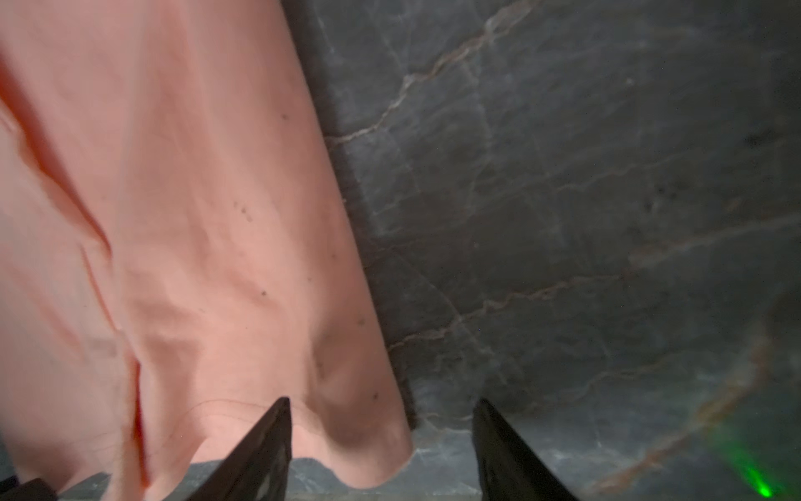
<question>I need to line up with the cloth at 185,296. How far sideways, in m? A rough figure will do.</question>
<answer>left: 0.07 metres</answer>
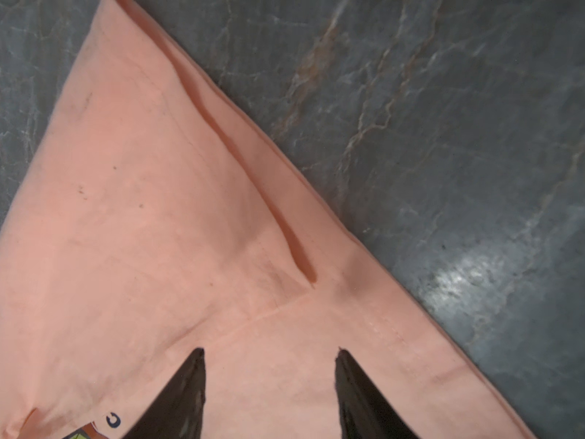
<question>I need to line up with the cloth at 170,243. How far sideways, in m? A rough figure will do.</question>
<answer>left: 0.06 metres</answer>
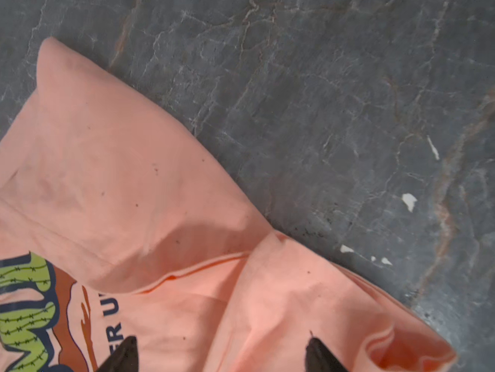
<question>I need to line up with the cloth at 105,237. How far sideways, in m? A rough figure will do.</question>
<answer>left: 0.09 metres</answer>
